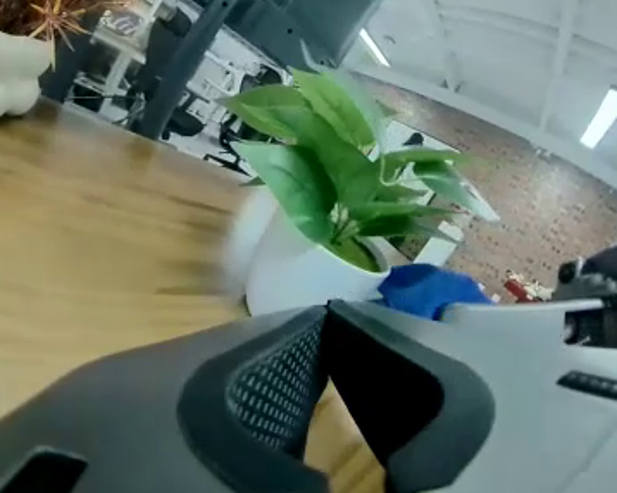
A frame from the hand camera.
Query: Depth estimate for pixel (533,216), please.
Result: 2.73 m.
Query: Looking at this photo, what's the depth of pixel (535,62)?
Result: 1.75 m.
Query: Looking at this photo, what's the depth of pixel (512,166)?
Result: 2.86 m.
